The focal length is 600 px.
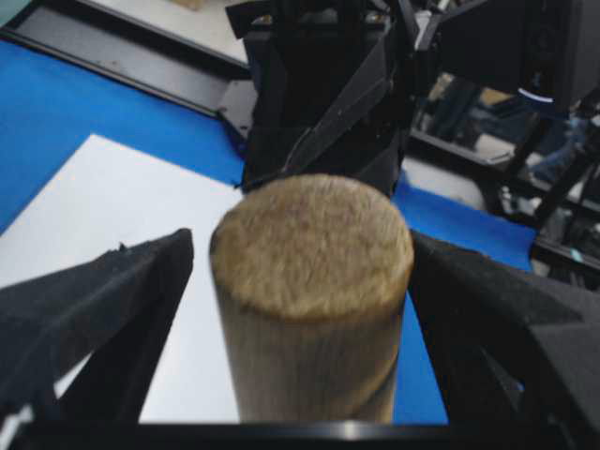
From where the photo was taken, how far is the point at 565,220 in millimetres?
823

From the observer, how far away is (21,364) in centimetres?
9.1

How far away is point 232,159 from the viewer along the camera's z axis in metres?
0.626

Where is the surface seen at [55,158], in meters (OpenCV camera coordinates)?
(-0.207, -0.066, 0.532)

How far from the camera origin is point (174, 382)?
16.17 inches

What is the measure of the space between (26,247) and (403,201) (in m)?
0.410

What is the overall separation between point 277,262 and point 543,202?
764mm

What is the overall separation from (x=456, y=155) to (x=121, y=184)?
49.6cm

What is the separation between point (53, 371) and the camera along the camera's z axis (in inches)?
3.65

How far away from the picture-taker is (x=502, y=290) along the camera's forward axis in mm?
111

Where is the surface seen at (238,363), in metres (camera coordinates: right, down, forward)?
(-0.010, 0.027, 0.127)

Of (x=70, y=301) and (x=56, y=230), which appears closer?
(x=70, y=301)

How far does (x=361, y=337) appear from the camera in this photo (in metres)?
0.110

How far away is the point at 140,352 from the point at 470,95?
1994 mm

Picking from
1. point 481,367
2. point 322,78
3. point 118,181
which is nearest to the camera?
point 481,367

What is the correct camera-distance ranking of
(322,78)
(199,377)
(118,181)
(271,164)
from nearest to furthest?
1. (271,164)
2. (322,78)
3. (199,377)
4. (118,181)

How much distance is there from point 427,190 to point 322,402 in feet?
2.015

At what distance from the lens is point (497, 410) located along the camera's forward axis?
12.4cm

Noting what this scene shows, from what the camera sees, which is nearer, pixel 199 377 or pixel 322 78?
pixel 322 78

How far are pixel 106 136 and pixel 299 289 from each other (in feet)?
1.697

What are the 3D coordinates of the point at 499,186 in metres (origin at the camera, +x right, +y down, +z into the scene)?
(0.299, -0.067, 0.849)

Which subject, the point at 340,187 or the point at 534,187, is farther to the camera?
the point at 534,187

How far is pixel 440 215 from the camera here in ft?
2.285
